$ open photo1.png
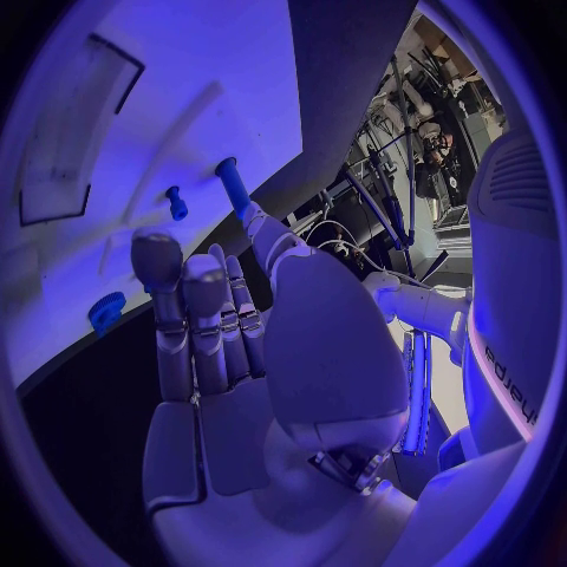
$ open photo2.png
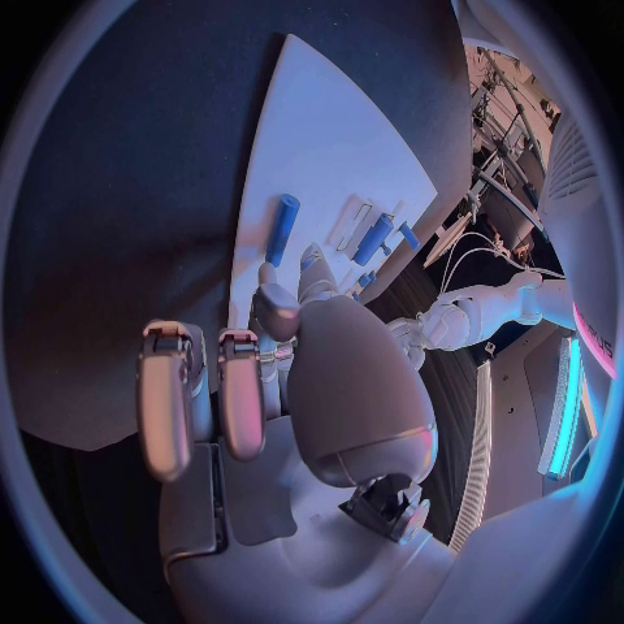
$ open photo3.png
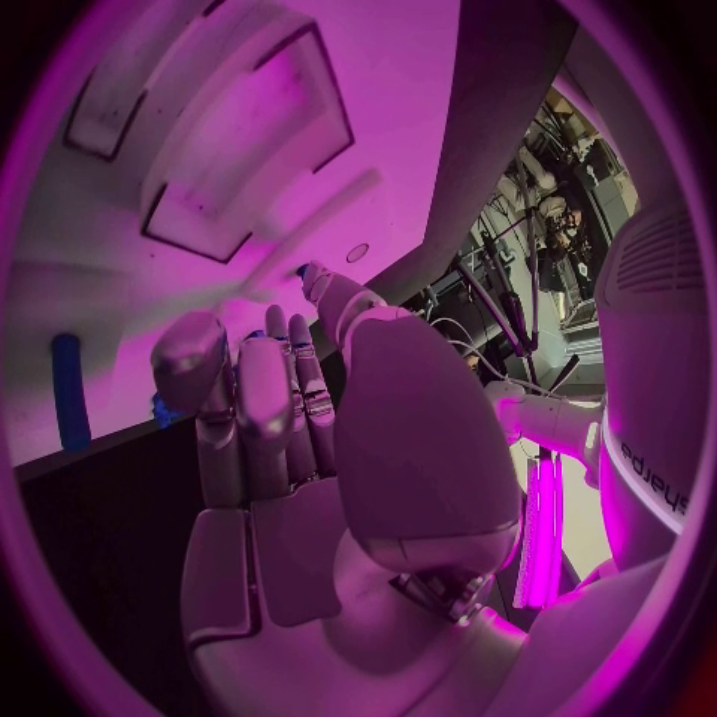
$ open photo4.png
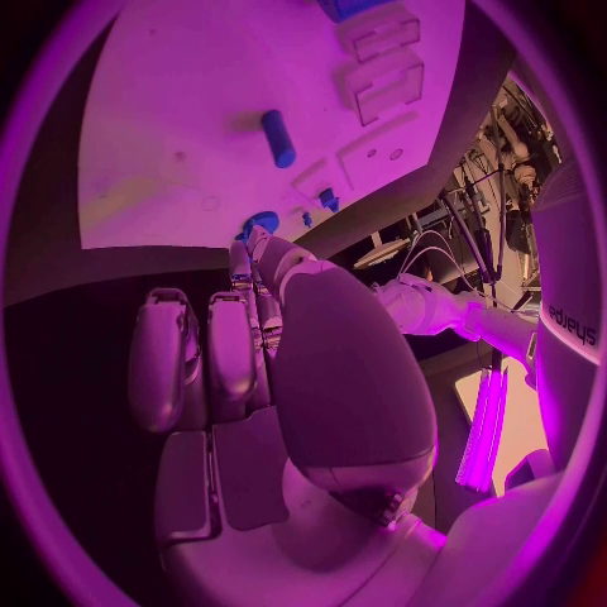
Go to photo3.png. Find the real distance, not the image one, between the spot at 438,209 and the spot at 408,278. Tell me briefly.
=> My estimate is 204 millimetres.
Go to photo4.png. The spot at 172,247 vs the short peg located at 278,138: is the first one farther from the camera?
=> yes
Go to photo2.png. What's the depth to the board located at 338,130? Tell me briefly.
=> I'd estimate 97 millimetres.
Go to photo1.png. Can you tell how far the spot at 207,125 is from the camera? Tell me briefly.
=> It's 78 millimetres away.
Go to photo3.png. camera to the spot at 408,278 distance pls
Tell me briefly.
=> Around 391 millimetres.
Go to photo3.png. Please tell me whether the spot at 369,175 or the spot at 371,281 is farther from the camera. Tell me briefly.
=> I think the spot at 371,281.
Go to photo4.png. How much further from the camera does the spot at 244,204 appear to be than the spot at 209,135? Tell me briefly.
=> The spot at 244,204 is farther by 109 millimetres.
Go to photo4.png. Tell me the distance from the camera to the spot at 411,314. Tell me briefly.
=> It's 296 millimetres away.
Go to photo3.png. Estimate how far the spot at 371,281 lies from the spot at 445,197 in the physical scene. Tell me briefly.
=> Close to 134 millimetres.
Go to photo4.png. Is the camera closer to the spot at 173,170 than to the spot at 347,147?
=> yes
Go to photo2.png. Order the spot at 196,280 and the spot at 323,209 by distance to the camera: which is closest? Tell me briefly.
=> That's the spot at 196,280.
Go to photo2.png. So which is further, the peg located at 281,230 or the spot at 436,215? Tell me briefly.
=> The spot at 436,215 sits farther back.
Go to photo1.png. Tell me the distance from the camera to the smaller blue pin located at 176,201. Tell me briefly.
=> 101 millimetres or so.
